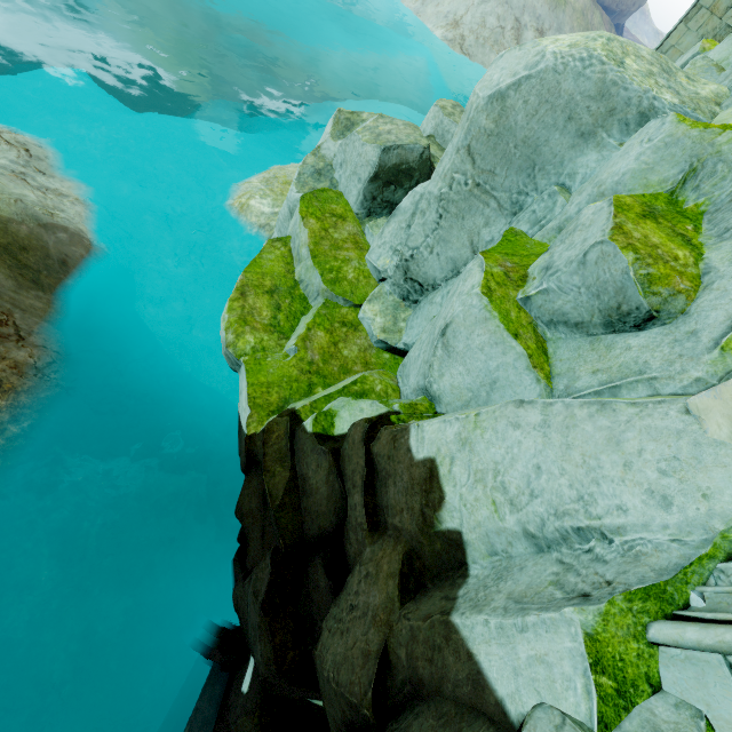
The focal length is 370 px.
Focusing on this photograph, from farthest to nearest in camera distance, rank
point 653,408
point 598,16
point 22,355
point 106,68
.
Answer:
1. point 598,16
2. point 106,68
3. point 22,355
4. point 653,408

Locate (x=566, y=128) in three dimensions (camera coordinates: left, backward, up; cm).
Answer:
(-264, -481, 312)

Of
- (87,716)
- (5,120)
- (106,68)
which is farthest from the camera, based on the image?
(106,68)

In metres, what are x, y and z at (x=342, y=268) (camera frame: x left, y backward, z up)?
(0.51, -7.95, 2.12)

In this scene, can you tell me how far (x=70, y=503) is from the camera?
7.23 metres

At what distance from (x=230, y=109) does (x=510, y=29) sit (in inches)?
996

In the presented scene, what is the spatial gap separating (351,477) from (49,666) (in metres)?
6.72

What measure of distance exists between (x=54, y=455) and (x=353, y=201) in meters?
8.59

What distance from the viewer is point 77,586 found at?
22.3 ft

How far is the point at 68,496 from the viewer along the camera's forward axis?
23.9 ft

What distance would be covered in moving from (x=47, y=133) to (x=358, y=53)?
25.8 m

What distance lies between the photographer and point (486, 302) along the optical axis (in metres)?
4.06

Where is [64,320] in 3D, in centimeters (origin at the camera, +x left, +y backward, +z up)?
(714, -867, 107)

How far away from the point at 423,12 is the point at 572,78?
35929 mm

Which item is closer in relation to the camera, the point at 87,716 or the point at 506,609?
the point at 506,609

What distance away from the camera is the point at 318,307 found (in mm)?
7848

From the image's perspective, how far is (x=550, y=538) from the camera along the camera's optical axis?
7.46 feet

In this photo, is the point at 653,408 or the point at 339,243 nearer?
the point at 653,408

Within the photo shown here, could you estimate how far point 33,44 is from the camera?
22969 mm

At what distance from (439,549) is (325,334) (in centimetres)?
506

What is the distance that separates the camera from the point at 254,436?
20.7ft

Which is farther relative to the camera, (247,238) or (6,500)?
(247,238)

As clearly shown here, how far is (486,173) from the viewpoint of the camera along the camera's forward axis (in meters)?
5.58
